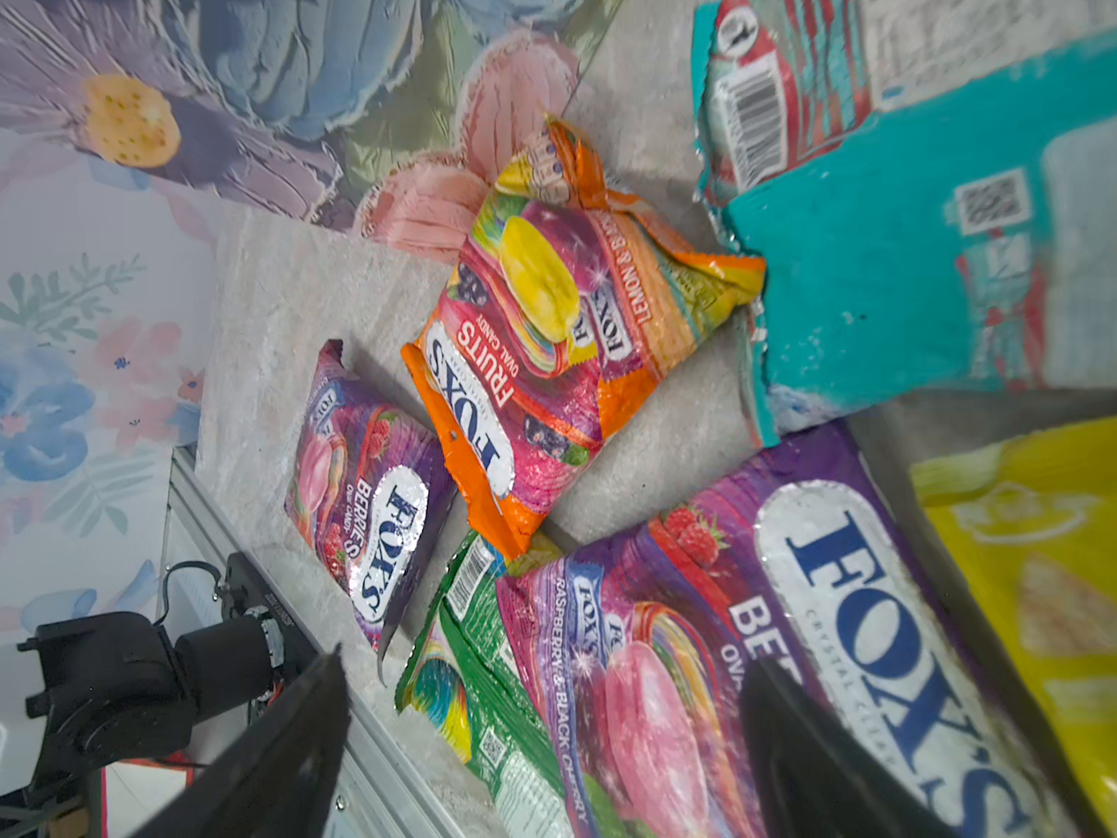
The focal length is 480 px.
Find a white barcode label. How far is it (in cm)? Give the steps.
Pixel: (748, 92)
Opposite edges: (743, 66), (770, 176)
Size in the image = sqrt((770 - 743)**2 + (176 - 66)**2) = 113 px
Physical size ~ 3.4 cm
Depth = focal length * physical size / size in the image = 480 * 3.4 / 113 = 14.4 cm
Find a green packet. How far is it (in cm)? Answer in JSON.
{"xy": [461, 684], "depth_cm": 22.7}
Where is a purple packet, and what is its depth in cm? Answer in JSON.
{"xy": [370, 495], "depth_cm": 28.0}
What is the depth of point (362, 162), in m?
0.173
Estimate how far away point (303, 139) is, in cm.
15.5
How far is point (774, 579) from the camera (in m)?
0.142
